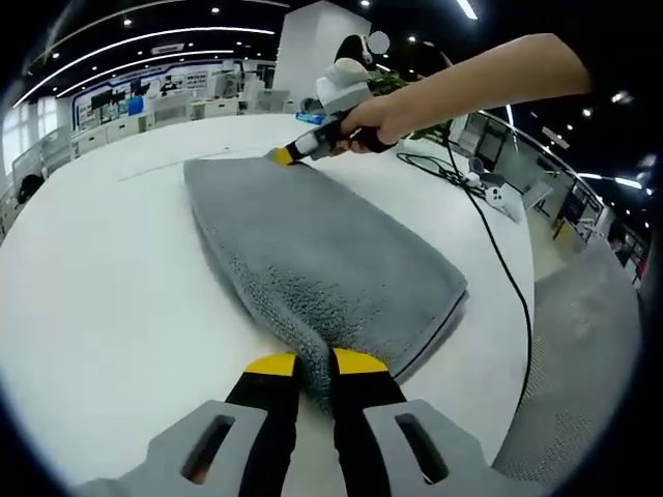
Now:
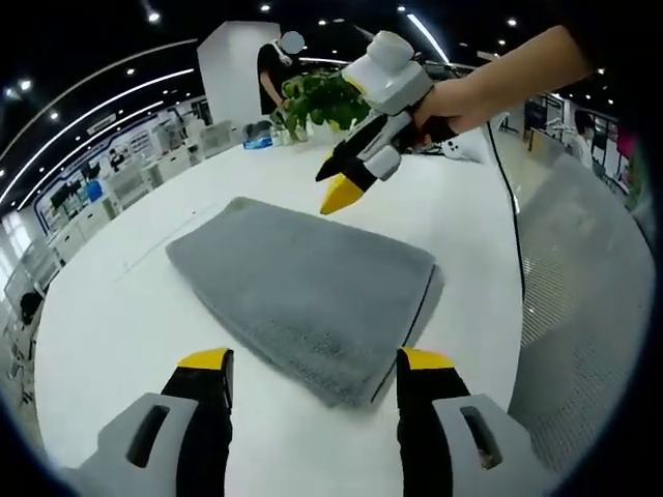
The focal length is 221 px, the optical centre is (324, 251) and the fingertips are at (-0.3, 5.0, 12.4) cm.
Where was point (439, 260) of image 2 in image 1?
[469, 287]
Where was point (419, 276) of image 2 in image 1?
[447, 293]
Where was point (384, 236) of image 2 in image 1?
[422, 239]
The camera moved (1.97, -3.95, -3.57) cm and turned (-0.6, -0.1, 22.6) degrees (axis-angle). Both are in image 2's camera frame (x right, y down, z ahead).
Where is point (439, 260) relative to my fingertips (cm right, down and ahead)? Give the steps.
In image 1: (469, 287)
Lens distortion: too large to triangulate
Depth ≈ 23.8 cm
Right of the camera ≈ 13.8 cm
Down from the camera ≈ 1.1 cm
From the fingertips = (right, down, depth) − fingertips = (13.8, 1.1, 23.8) − (-0.3, 5.0, 12.4) = (14.1, -3.9, 11.4) cm
If I closed now, would that point be between the fingertips? no
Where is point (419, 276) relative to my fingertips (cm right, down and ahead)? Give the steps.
In image 1: (447, 293)
Lens distortion: too large to triangulate
Depth ≈ 22.1 cm
Right of the camera ≈ 10.1 cm
Down from the camera ≈ 2.7 cm
From the fingertips = (right, down, depth) − fingertips = (10.1, 2.7, 22.1) − (-0.3, 5.0, 12.4) = (10.4, -2.3, 9.7) cm
If I closed now, would that point be between the fingertips? no
